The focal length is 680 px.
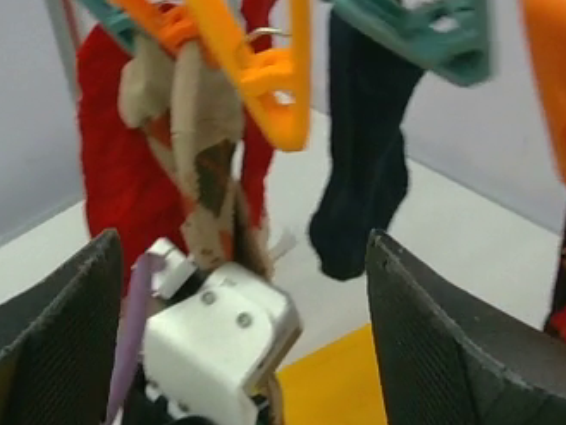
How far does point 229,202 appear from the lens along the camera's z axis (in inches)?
11.21

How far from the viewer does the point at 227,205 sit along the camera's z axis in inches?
11.18

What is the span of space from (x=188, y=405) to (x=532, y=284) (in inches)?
19.79

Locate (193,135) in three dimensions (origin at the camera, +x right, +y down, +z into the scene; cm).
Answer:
(-3.5, -3.0, 25.8)

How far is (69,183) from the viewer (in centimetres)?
90.8

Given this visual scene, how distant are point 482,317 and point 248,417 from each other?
0.625 ft

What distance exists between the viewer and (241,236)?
30.2 centimetres

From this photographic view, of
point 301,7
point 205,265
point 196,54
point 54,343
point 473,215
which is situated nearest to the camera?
point 54,343

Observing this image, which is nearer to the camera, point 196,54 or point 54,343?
point 54,343

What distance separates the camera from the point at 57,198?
2.972 ft

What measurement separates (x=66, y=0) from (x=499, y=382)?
1.318 ft

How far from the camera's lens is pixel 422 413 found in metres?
0.10

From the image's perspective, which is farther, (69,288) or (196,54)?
(196,54)

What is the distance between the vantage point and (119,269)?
14.0cm

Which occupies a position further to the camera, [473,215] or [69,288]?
[473,215]

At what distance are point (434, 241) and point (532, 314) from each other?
12.8cm

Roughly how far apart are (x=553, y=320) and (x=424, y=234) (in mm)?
500

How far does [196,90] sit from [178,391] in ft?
0.42

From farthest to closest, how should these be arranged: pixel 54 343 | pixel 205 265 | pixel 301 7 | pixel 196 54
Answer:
pixel 205 265, pixel 196 54, pixel 301 7, pixel 54 343

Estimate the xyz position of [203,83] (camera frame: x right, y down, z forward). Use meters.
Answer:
(-0.030, -0.049, 0.251)

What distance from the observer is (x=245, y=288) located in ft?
0.92

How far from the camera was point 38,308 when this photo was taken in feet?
0.33

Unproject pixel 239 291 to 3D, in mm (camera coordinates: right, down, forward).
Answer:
(-18, 32, 279)
